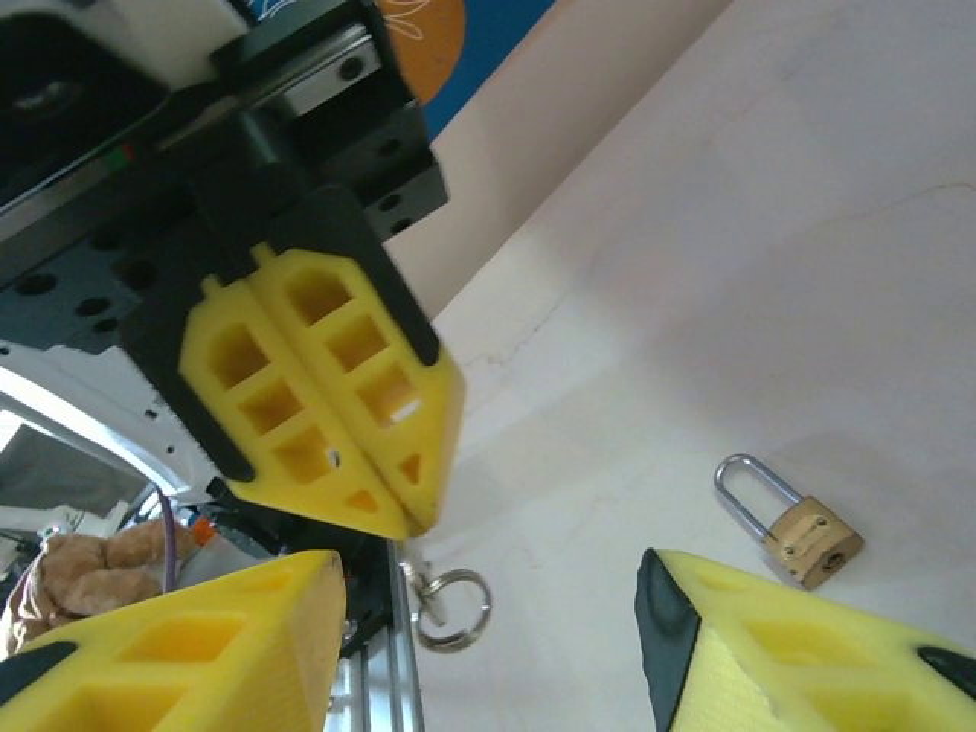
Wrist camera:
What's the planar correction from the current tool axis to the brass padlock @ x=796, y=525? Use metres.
Right: 0.126 m; down: 0.097 m

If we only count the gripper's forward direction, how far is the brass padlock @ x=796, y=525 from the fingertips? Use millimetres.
122 mm

